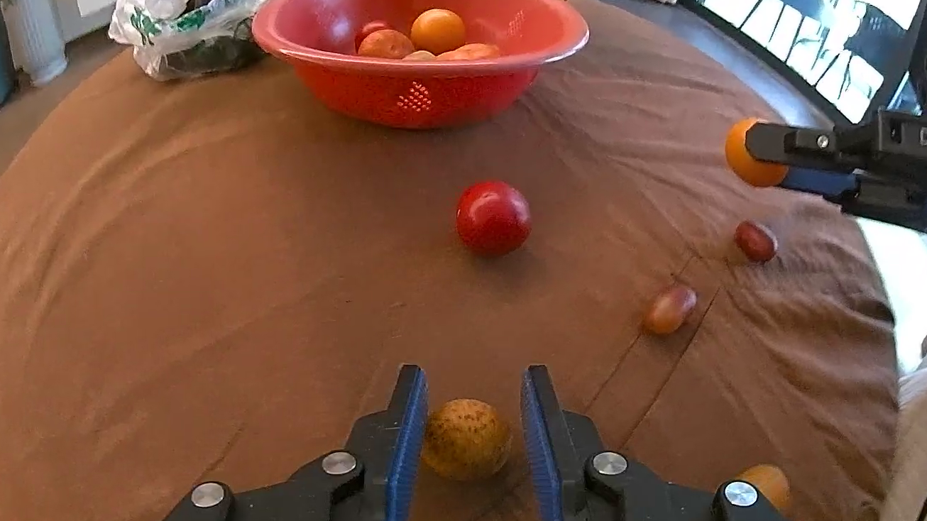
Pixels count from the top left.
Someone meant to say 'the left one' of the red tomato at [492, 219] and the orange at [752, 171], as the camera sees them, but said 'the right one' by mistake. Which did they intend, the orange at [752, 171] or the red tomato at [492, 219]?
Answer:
The red tomato
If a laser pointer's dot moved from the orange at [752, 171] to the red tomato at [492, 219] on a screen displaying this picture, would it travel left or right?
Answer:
Left
